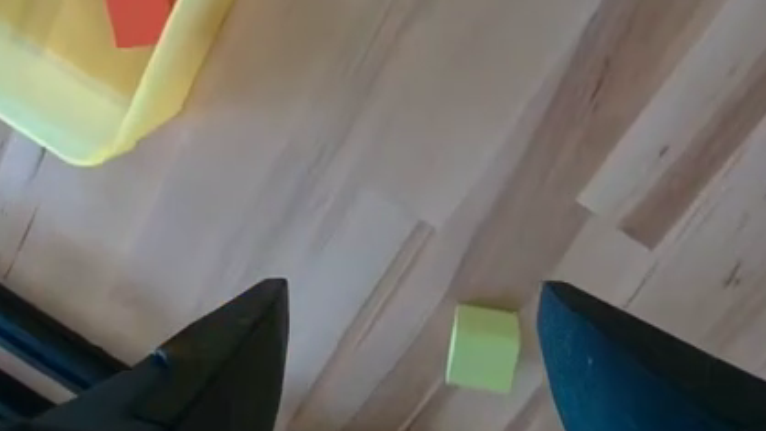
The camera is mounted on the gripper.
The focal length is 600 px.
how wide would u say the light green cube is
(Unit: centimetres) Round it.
3 cm
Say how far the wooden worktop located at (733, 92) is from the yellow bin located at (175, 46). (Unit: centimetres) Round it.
24 cm
